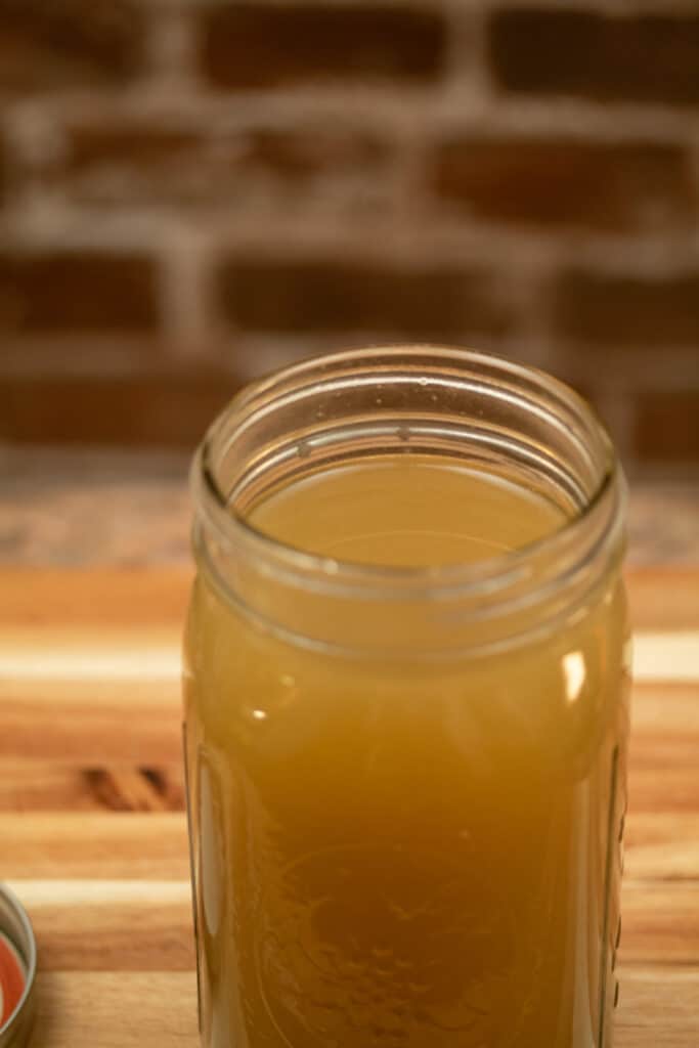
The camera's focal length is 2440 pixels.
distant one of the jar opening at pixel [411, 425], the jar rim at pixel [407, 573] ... The jar opening
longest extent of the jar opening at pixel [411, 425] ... 8.6 centimeters
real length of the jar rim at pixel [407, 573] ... 7.9 centimeters
